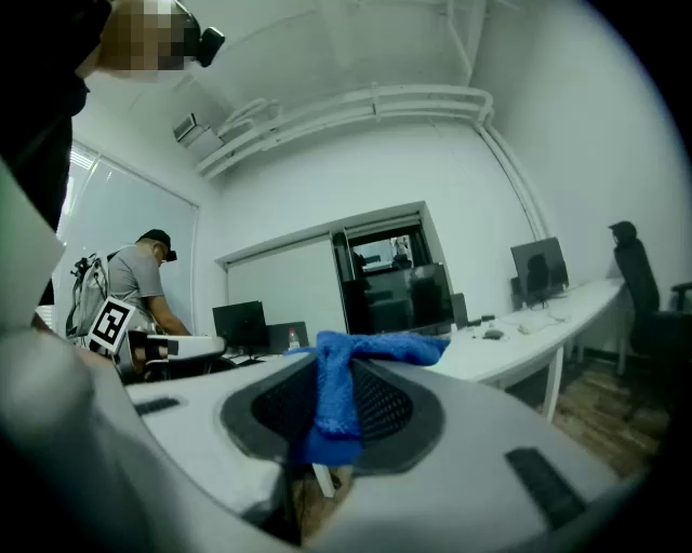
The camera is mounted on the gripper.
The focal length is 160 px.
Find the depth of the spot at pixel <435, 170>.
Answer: About 1.21 metres from the camera.
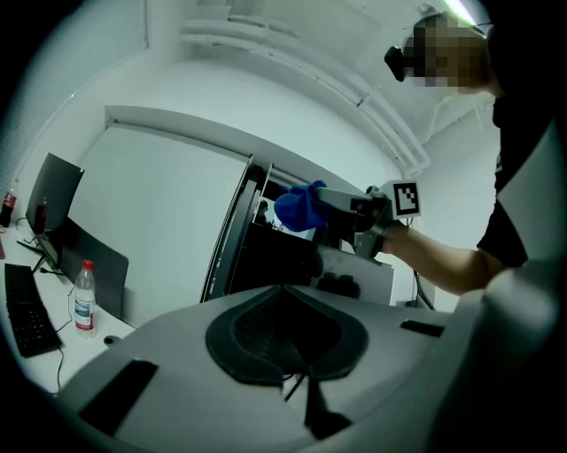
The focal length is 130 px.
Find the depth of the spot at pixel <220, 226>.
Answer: About 0.64 metres from the camera.
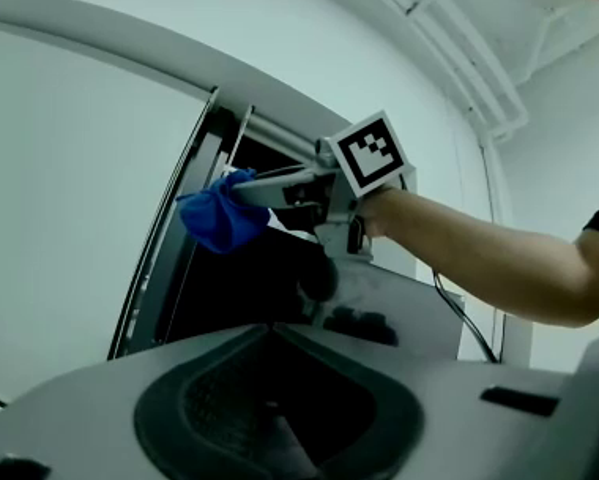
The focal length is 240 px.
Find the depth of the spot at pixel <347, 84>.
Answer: About 0.84 metres from the camera.
